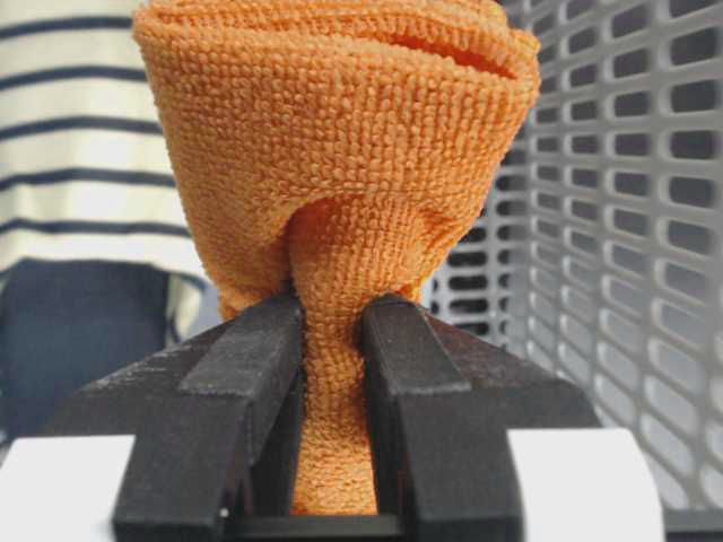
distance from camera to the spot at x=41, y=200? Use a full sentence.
In camera coordinates, the spot at x=41, y=200 has a depth of 30.2 cm.
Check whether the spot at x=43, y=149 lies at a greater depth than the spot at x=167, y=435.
yes
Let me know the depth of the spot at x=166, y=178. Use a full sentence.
The spot at x=166, y=178 appears at a camera distance of 30.7 cm.
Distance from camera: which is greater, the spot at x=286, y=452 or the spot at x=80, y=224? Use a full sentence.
Checking the spot at x=286, y=452 against the spot at x=80, y=224, the farther from the camera turns out to be the spot at x=80, y=224.
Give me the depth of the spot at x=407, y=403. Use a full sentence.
The spot at x=407, y=403 appears at a camera distance of 8.9 cm.
